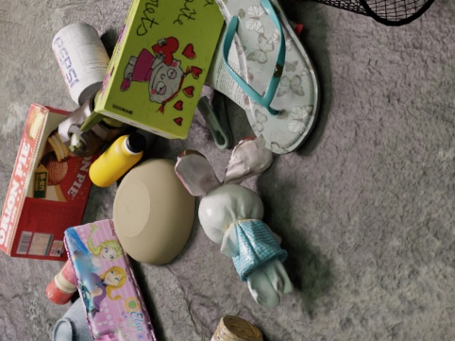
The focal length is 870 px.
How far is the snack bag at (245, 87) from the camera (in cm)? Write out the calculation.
Edge pixels: (273, 6), (273, 115)
Physical size ~ 14.0 cm
Size in pixels = 115 - 6 = 109 px
Distance = focal length * physical size / size in pixels = 870 * 14.0 / 109 = 111.7 cm
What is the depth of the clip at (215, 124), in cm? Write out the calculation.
Edge pixels: (211, 92), (226, 149)
Physical size ~ 7.9 cm
Size in pixels = sqrt((226 - 211)**2 + (149 - 92)**2) = 59 px
Distance = focal length * physical size / size in pixels = 870 * 7.9 / 59 = 116.5 cm
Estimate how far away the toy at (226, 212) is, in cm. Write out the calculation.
Edge pixels: (239, 141), (273, 306)
Physical size ~ 20.4 cm
Size in pixels = sqrt((273 - 239)**2 + (306 - 141)**2) = 168 px
Distance = focal length * physical size / size in pixels = 870 * 20.4 / 168 = 105.6 cm
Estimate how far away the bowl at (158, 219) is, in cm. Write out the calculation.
Edge pixels: (154, 158), (154, 265)
Physical size ~ 15.0 cm
Size in pixels = 265 - 158 = 107 px
Distance = focal length * physical size / size in pixels = 870 * 15.0 / 107 = 122.0 cm
